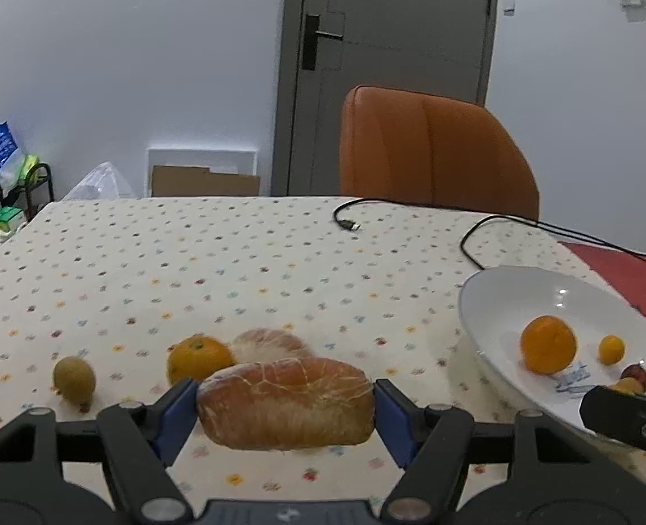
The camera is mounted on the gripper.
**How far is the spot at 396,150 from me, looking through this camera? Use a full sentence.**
The spot at 396,150 has a depth from the camera of 0.66 m.

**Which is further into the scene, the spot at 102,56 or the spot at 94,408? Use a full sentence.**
When the spot at 102,56 and the spot at 94,408 are compared by camera distance, the farther is the spot at 102,56.

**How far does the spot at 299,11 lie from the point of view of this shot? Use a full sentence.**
In camera coordinates, the spot at 299,11 has a depth of 1.42 m.

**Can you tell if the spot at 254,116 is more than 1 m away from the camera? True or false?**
True

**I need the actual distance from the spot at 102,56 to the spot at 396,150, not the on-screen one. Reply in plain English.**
Straight-line distance, the spot at 102,56 to the spot at 396,150: 1.39 m.

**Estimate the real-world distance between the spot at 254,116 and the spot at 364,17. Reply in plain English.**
Straight-line distance, the spot at 254,116 to the spot at 364,17: 0.61 m.

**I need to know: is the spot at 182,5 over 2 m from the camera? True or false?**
False

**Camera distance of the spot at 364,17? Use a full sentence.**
As far as I can tell, the spot at 364,17 is 1.46 m from the camera.

